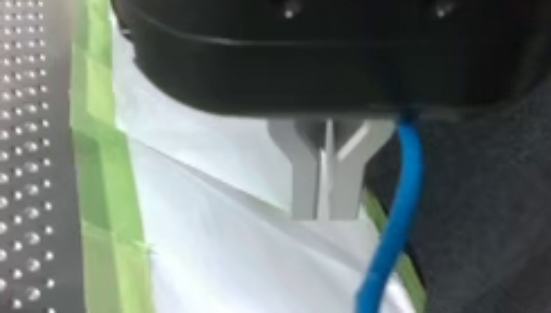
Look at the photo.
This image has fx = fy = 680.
(1) Estimate the real-world distance between the surface at <232, 291> and the surface at <21, 102>.
1: 20.5 cm
2: 31.3 cm
3: 13.5 cm
4: 8.8 cm
Solution: 1: 20.5 cm
(2) Depth of the surface at <284, 262> from the viewer?
1: 104.8 cm
2: 61.2 cm
Solution: 2: 61.2 cm
(3) Would you say the surface at <282, 163> or the surface at <70, 235> is farther from the camera?
1: the surface at <282, 163>
2: the surface at <70, 235>
Solution: 1: the surface at <282, 163>
(4) Distance of the surface at <491, 201> from the lens?
1: 75.9 cm
2: 34.9 cm
Solution: 1: 75.9 cm
(5) how far away is the surface at <124, 57> from the camera in this shot
1: 64.6 cm
2: 34.1 cm
Solution: 1: 64.6 cm
(6) How far is the surface at <70, 235> located from the surface at <282, 163>?
1: 36.2 cm
2: 74.8 cm
3: 154.3 cm
Solution: 1: 36.2 cm
(7) Not the pixel distance, the real one: how far is the surface at <284, 262> from the surface at <124, 57>?
1: 11.9 cm
2: 24.3 cm
3: 5.8 cm
4: 2.9 cm
Solution: 2: 24.3 cm
(8) Tell me how far into the scene the surface at <232, 291> sits, measured from the camera.
1: 51.4 cm
2: 23.2 cm
3: 34.5 cm
4: 15.6 cm
Solution: 1: 51.4 cm
